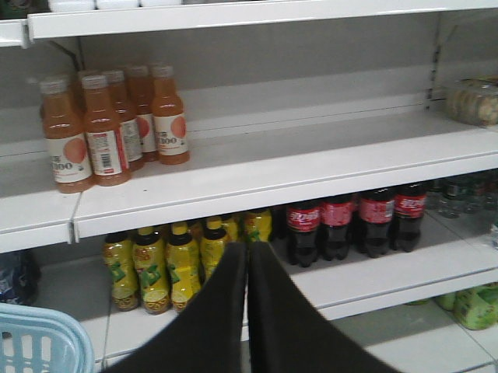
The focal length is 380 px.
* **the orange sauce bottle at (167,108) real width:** 5.7 centimeters.
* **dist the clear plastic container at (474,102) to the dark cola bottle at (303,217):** 48.3 centimeters.
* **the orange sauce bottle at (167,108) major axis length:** 20.0 centimeters.
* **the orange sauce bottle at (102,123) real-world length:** 19.7 centimeters.
